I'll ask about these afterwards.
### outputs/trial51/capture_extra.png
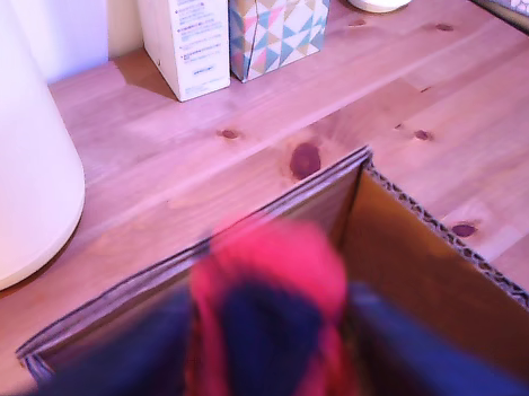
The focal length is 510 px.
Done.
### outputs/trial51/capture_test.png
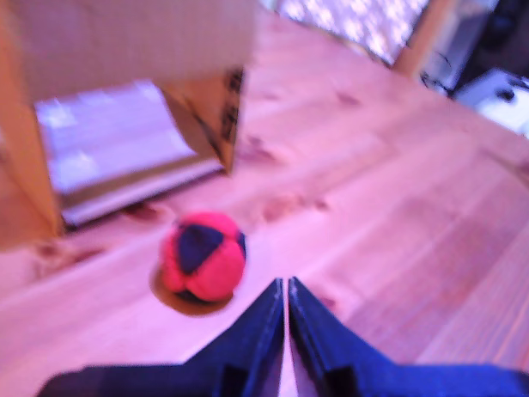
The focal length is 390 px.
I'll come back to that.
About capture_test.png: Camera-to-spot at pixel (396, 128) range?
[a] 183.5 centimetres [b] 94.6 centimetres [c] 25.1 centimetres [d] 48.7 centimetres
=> [d]
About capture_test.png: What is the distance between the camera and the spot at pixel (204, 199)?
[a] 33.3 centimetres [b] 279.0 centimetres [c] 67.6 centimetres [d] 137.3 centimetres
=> [a]
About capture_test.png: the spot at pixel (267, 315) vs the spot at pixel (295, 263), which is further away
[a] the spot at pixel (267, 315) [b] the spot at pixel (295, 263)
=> [b]
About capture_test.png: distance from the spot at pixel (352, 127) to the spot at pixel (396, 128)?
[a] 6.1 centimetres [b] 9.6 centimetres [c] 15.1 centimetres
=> [a]
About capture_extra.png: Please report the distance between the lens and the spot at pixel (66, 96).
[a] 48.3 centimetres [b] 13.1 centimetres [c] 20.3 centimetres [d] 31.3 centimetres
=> [a]
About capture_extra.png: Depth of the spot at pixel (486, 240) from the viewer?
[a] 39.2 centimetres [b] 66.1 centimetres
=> [a]
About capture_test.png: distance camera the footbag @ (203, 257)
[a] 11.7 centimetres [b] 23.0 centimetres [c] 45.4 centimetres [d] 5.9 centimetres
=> [b]
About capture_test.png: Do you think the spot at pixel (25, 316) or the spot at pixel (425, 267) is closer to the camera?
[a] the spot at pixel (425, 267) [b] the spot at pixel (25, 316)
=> [b]
